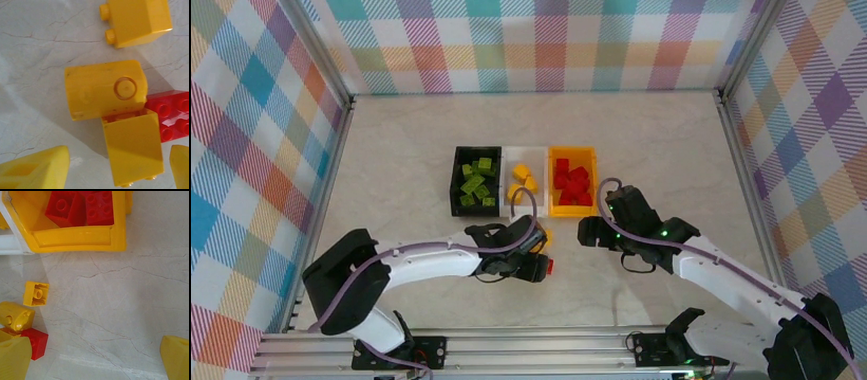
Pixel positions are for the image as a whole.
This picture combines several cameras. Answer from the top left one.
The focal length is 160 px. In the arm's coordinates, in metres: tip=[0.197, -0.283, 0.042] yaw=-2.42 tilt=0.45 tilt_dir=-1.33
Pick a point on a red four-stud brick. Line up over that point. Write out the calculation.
Red four-stud brick: pixel (175, 116)
Where the gripper would land: (119, 153)
Gap right in the picture ≈ 0.038 m
Gap up in the picture ≈ 0.019 m
Picture right, in the arm's axes = (cos(yaw), sin(yaw)) = (cos(-2.42), sin(-2.42)) = (-0.751, -0.661)
Picture up, in the arm's axes = (-sin(yaw), cos(yaw)) = (0.661, -0.751)
Move = gap right · picture right + gap up · picture up = 0.038 · (-0.751, -0.661) + 0.019 · (0.661, -0.751) = (-0.016, -0.039) m
Target = tip + move = (0.197, -0.283) + (-0.016, -0.039) = (0.181, -0.322) m
Length of the move = √((-0.016)² + (-0.039)²) = 0.042 m
Lined up before the move (within 0.02 m)? 0.042 ≥ 0.02, so no
